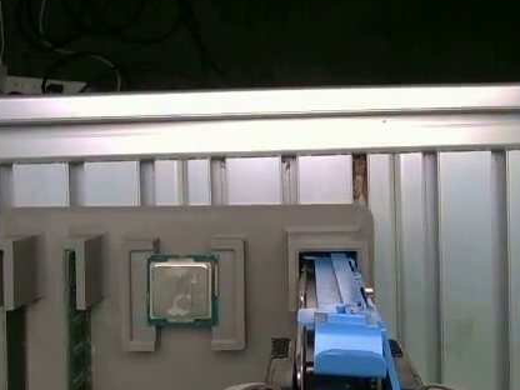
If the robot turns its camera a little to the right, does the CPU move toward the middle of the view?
no
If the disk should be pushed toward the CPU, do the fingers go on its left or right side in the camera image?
right
